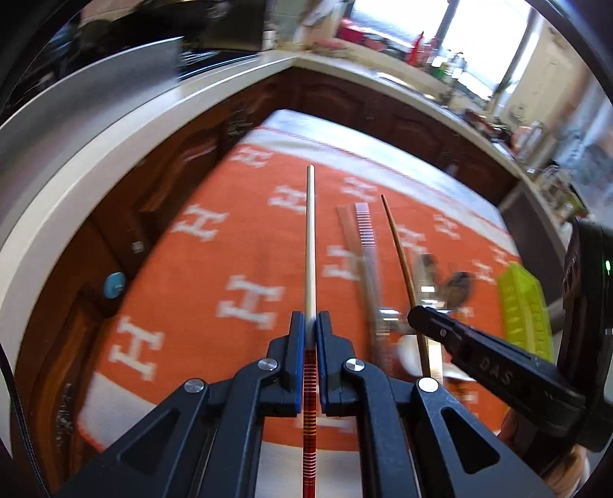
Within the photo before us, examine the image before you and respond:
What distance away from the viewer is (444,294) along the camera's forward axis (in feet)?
0.845

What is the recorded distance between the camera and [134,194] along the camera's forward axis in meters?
0.231

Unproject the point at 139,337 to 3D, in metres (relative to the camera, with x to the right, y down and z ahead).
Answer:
(-0.141, 0.066, 0.157)

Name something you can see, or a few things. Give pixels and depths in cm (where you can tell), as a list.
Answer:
- brown chopstick [398,249]
- pale chopstick [310,238]
- orange cloth [215,268]: 21.3 cm

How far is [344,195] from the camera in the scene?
1.060ft

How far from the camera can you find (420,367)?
183mm

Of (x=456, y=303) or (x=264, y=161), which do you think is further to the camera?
(x=264, y=161)

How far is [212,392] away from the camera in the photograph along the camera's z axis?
68mm

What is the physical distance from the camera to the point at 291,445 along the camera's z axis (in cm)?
14.2

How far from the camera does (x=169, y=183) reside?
314 mm

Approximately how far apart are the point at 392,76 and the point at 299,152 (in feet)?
3.703

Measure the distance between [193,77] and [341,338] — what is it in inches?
17.53

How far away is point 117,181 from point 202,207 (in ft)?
0.360

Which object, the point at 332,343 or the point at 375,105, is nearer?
the point at 332,343

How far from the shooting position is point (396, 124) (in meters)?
0.736

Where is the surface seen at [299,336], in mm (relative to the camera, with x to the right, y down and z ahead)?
(-3, 34, 100)

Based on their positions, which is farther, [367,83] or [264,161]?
[367,83]

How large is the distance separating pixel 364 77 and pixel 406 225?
2.143ft
